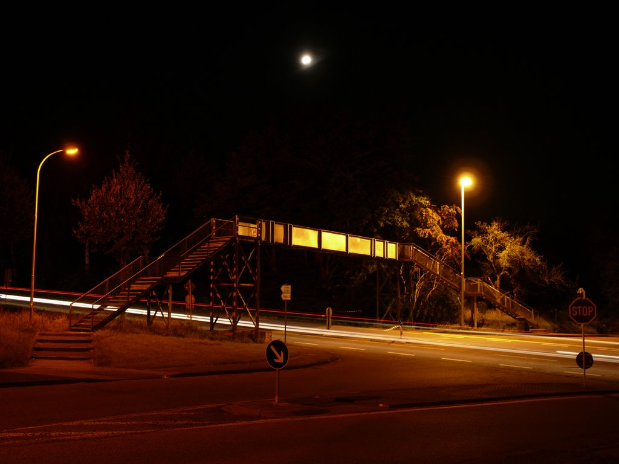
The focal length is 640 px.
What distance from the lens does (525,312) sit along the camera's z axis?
4506 cm

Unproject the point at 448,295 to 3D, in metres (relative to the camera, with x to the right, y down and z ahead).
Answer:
(10.51, 4.81, 48.44)

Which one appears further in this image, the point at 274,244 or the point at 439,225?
the point at 439,225

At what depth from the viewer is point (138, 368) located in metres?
19.3

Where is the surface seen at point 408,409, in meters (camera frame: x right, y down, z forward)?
(2.01, 3.61, 13.05)

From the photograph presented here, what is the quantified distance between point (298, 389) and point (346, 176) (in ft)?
113

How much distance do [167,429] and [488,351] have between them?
19767 millimetres

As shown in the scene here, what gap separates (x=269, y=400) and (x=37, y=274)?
49.7 meters

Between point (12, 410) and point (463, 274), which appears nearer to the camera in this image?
point (12, 410)

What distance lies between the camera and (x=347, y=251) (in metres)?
39.6

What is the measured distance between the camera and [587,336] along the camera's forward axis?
40.0 m

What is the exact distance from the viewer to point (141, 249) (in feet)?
148

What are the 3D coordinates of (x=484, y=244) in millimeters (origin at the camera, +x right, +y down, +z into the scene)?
(13859, 1029, 50844)

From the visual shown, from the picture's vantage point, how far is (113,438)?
9.42 m

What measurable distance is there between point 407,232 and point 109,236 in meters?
22.4

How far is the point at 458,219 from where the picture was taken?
2357 inches

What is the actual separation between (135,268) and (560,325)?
31.8m

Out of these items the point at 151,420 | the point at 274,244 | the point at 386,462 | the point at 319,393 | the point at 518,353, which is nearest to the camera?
the point at 386,462

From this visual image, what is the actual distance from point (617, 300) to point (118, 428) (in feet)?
174

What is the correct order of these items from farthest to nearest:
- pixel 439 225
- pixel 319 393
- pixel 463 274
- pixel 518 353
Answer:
pixel 439 225, pixel 463 274, pixel 518 353, pixel 319 393

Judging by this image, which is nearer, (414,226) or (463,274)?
(463,274)

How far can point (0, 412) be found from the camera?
11523 mm

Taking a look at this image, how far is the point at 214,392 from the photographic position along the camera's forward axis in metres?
14.9
